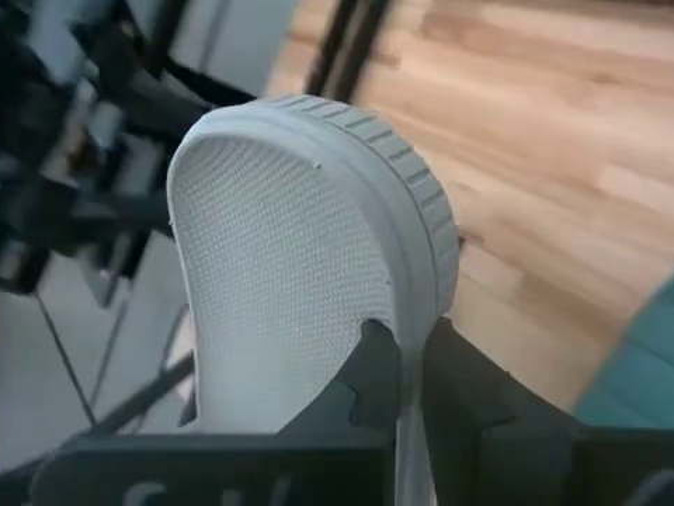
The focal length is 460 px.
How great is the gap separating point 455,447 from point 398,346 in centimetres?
2.4

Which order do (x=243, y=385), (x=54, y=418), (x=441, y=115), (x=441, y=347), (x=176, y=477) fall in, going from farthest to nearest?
(x=54, y=418), (x=441, y=115), (x=243, y=385), (x=441, y=347), (x=176, y=477)

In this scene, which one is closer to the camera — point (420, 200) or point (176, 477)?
point (176, 477)

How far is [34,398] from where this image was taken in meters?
3.91

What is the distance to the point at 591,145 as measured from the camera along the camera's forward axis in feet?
1.29

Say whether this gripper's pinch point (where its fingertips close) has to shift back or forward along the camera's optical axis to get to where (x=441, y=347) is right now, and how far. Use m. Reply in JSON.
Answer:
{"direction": "back", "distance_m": 0.021}

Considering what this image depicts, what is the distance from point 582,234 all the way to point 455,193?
138 mm

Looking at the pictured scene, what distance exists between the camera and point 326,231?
12.5 centimetres

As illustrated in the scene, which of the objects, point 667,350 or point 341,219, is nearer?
point 341,219

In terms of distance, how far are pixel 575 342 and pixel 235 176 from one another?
36.5 centimetres

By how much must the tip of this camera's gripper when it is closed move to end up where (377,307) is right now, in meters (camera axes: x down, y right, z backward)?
(-0.005, -0.007, -0.010)

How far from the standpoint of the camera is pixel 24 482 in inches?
21.27

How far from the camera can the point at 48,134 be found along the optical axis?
0.28m

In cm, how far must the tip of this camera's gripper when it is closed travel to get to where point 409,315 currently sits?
0.8

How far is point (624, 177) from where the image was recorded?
37.4 cm

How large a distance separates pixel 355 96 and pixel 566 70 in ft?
0.88

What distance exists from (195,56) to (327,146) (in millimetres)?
2835

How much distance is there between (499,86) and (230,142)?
1.366 feet

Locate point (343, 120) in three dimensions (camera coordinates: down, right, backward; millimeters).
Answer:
(-33, 2, -114)

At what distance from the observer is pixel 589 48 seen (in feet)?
1.32

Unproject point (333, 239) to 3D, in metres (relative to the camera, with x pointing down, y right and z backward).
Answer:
(-0.004, -0.001, -0.125)

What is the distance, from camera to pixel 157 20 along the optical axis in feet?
2.34

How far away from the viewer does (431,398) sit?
3.26 inches

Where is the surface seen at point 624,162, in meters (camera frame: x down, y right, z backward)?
(-0.078, 0.248, -0.375)

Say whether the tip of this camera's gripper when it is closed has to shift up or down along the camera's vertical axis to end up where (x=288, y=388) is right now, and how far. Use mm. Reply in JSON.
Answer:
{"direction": "down", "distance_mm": 29}

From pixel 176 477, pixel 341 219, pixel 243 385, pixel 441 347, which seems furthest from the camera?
pixel 243 385

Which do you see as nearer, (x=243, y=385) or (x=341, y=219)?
(x=341, y=219)
